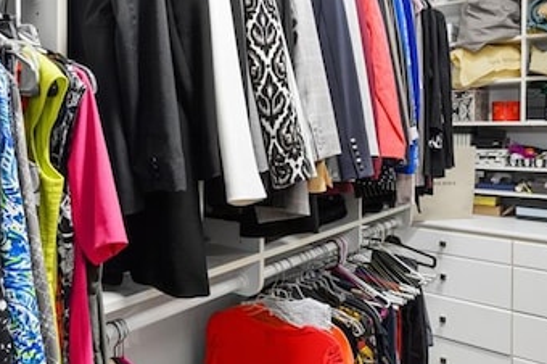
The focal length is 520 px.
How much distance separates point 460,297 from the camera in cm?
270

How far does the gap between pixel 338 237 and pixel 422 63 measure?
712 mm

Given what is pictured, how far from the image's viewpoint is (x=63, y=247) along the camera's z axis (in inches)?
30.8

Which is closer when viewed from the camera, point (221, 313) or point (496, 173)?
point (221, 313)

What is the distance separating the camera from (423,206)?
2.89m

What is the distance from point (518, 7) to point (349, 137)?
6.70 ft

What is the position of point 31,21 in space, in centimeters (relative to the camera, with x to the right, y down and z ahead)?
(-46, -30, 92)

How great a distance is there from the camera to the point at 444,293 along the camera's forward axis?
108 inches

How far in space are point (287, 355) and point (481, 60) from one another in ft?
7.10

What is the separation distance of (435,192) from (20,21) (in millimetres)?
2360

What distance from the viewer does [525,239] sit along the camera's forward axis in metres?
2.54

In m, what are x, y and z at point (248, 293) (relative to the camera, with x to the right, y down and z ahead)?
(-0.07, 0.30, 1.45)

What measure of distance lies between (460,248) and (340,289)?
1134 millimetres

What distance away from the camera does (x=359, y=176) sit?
1302 mm

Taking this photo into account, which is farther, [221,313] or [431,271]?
[431,271]

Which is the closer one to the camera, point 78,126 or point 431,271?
point 78,126

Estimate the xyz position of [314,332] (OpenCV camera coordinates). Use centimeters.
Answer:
(10, 39, 142)

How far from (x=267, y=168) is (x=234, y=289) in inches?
20.5

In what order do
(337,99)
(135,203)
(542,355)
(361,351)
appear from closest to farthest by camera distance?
(135,203), (337,99), (361,351), (542,355)

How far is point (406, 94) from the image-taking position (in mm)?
1680

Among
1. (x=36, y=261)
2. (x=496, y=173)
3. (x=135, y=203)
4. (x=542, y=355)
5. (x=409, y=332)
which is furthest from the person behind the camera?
(x=496, y=173)

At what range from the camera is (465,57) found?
117 inches

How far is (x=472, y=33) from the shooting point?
287 centimetres
